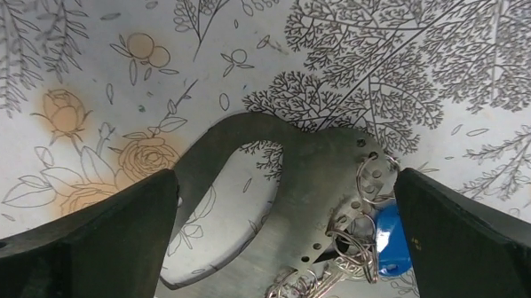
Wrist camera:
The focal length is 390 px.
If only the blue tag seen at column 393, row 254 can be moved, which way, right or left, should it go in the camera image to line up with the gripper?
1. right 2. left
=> 2
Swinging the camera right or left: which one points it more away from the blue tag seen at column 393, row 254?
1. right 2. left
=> 2
